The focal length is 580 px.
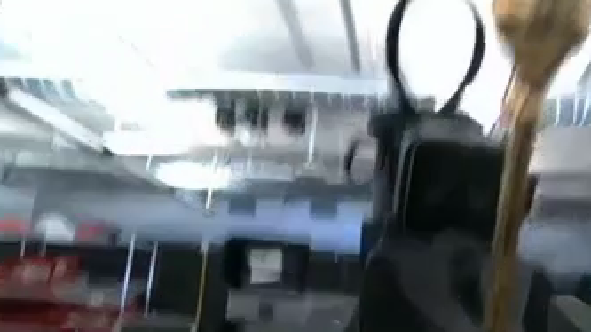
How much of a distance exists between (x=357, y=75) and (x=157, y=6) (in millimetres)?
1312

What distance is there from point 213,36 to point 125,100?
3.415 feet

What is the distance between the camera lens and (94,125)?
4.890 metres

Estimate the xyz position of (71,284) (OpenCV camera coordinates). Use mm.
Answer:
(-1716, 944, 4806)

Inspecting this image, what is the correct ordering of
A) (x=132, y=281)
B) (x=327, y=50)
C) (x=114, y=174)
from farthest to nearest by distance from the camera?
(x=114, y=174), (x=132, y=281), (x=327, y=50)

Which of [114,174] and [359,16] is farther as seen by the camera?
[114,174]

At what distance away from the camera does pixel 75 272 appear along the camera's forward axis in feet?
15.983

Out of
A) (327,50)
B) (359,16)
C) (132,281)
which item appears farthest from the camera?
(132,281)

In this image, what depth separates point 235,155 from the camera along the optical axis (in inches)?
197.19

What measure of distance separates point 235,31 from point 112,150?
5.600 feet

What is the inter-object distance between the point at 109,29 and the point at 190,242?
1.849m

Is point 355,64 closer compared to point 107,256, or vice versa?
point 355,64

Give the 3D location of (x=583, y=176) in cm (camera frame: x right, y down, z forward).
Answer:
(228.5, 6.8, 428.4)

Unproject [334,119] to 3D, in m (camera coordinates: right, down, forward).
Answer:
(0.318, -0.355, 4.575)

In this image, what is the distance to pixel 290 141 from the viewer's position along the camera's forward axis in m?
4.741

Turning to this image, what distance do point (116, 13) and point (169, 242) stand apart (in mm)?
1974

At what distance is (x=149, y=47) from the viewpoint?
410.9cm

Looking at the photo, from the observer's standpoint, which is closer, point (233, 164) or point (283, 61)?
point (283, 61)

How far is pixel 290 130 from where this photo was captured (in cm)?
472.7

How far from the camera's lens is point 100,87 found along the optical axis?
448.5 centimetres

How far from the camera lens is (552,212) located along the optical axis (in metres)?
4.403

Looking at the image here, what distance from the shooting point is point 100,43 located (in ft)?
13.354

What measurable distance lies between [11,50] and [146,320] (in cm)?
211.5
